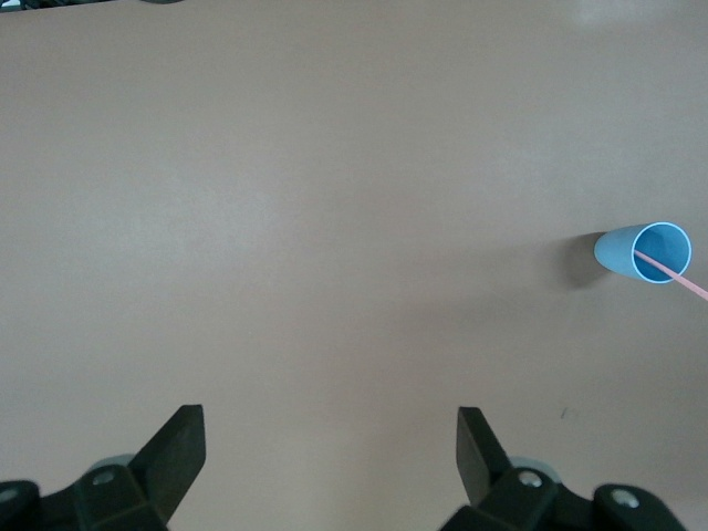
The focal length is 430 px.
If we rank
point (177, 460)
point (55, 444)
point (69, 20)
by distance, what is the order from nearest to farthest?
point (177, 460) → point (69, 20) → point (55, 444)

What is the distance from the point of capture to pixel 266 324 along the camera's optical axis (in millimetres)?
630

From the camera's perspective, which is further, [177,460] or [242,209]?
[242,209]

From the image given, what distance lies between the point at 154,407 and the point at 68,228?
0.29 metres

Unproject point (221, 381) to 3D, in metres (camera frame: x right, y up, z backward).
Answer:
(-0.202, -0.165, -0.635)

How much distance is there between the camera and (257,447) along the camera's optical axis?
64.6 centimetres

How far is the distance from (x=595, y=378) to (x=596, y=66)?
463mm

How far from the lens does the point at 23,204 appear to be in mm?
604

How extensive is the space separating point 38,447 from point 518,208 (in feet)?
2.61

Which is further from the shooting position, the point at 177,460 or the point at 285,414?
the point at 285,414

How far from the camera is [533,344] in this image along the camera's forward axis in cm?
64.6

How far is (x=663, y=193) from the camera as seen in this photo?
2.076 ft

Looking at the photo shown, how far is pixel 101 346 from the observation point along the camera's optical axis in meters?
0.62

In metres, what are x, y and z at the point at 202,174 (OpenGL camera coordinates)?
(-0.220, 0.137, -0.608)

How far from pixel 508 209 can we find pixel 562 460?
40.0 cm

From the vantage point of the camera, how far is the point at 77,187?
60.4 centimetres

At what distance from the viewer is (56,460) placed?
2.091 ft
